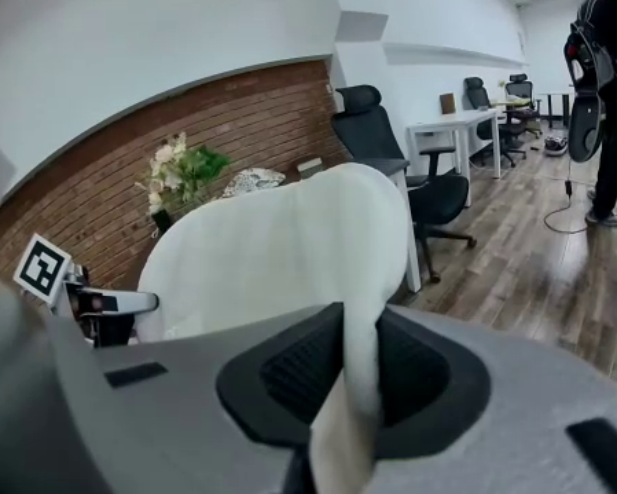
Q1. What's the z-distance of the surface at 237,187 from the camera? In centimetres, please. Reply in plain English.
A1. Roughly 125 centimetres from the viewpoint.

Q2. Estimate the real-world distance between the surface at 470,40 and the surface at 466,147. In centimetres, please. Reply in plain English.
A2. Best guess: 198 centimetres.

Q3. Depth of the surface at 246,179 from the viewer? In centimetres, please. Reply in plain English.
A3. Approximately 127 centimetres.

Q4. What distance separates the surface at 470,40 from the camera? In centimetres, please. Reply in plain English.
A4. Maybe 128 centimetres.

Q5. Taking the surface at 281,128 as the reference, how far behind it is the surface at 521,168 in depth? In centimetres, please. Reply in plain English.
A5. The surface at 521,168 is farther by 25 centimetres.

Q6. Calculate the distance from the surface at 281,128 to the surface at 237,187. In centimetres, please. Reply in plain English.
A6. Roughly 48 centimetres.

Q7. Compute the depth of the surface at 485,52 in camera coordinates. In centimetres, please. Reply in plain English.
A7. The camera is 143 centimetres from the surface at 485,52.

